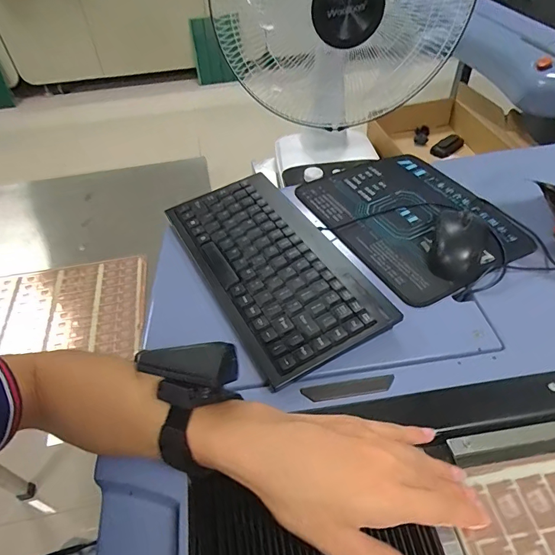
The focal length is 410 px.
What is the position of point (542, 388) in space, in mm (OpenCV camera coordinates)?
(242, 101, 373)

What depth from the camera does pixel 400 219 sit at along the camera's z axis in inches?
20.94

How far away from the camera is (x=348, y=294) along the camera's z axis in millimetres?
416

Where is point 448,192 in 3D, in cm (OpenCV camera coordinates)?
(23.8, -11.9, 56.7)

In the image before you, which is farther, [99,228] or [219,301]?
[99,228]

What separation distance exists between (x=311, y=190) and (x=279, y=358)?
11.22 inches

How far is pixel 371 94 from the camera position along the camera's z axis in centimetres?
91.0

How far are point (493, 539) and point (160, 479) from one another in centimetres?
25.2

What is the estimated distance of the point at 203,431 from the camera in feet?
0.91

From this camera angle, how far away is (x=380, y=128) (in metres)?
1.15

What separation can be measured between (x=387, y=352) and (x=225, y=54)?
732 mm

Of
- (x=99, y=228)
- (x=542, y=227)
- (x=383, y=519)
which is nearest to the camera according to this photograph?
(x=383, y=519)

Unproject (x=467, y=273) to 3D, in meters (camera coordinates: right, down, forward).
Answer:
(0.211, -0.004, 0.454)

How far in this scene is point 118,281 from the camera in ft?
2.78

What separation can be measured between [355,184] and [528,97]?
1034mm

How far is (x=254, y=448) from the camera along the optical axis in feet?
0.87

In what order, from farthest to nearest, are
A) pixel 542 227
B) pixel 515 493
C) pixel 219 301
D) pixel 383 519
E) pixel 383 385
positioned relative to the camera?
pixel 542 227 > pixel 219 301 > pixel 383 385 > pixel 515 493 > pixel 383 519

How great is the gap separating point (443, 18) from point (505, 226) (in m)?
0.48

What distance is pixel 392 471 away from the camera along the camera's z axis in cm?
26.9

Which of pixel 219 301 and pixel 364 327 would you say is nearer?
pixel 364 327

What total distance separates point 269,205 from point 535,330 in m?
0.32

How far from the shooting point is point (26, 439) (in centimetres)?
117.6
